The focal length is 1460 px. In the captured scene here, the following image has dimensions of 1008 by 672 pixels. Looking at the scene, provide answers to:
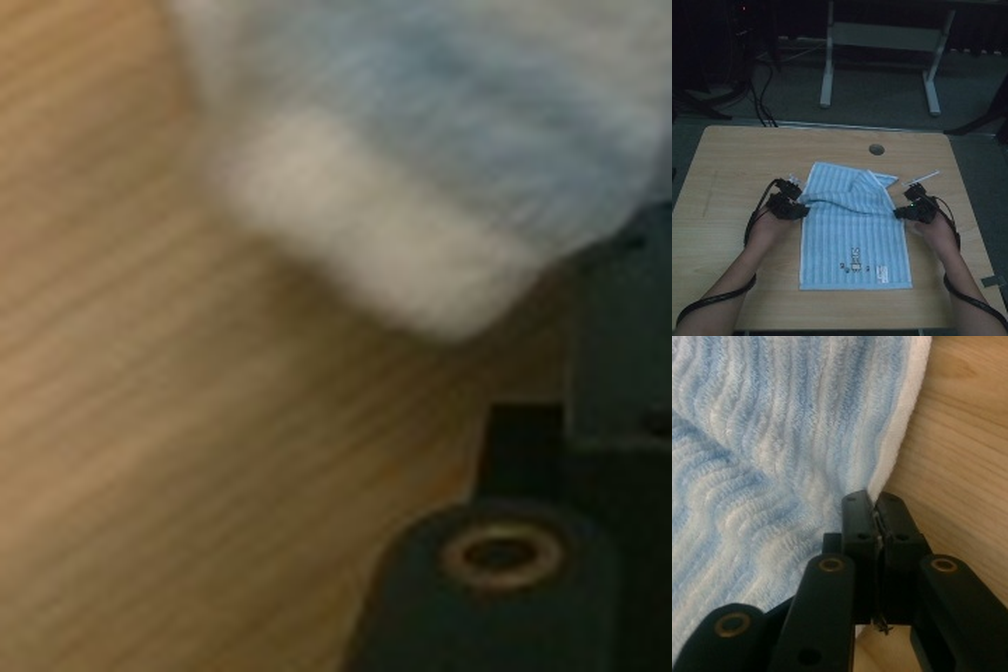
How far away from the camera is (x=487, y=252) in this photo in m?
0.103

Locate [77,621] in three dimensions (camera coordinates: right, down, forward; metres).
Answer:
(-0.019, 0.022, 0.120)

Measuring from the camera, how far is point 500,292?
10.4 cm

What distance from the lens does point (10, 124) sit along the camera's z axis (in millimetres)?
131

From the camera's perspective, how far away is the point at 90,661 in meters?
0.120

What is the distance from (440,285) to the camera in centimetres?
10.5

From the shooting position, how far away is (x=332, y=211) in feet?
0.370

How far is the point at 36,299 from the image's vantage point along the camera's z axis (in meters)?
0.127

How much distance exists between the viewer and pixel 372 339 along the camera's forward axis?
4.60 inches

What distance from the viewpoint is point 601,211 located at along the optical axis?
104 mm
